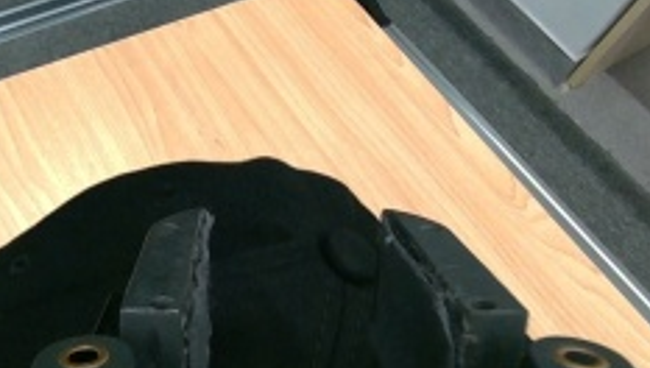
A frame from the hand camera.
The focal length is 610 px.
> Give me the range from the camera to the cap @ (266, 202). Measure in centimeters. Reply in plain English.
Looking through the camera, the cap @ (266, 202) is about 17.3 cm away.
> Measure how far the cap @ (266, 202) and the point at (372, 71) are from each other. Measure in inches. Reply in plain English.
The cap @ (266, 202) and the point at (372, 71) sit about 16.1 in from each other.
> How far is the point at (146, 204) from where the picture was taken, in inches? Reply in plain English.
The point at (146, 204) has a depth from the camera of 7.1 in.
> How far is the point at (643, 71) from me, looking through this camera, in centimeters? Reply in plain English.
The distance from the camera to the point at (643, 71) is 164.1 cm.
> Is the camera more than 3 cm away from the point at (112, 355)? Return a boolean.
True
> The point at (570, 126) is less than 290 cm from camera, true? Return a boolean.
True
